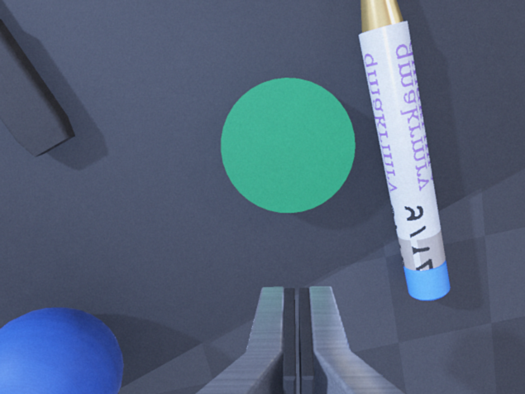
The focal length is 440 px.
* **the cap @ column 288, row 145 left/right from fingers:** left: 0.2cm
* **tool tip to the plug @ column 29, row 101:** 10.1cm
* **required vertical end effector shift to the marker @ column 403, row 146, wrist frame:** up: 3.2cm
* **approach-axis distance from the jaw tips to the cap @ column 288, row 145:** 4.2cm
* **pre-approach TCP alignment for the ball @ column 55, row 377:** left: 6.8cm; down: 2.2cm
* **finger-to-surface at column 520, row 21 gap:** 11.6cm
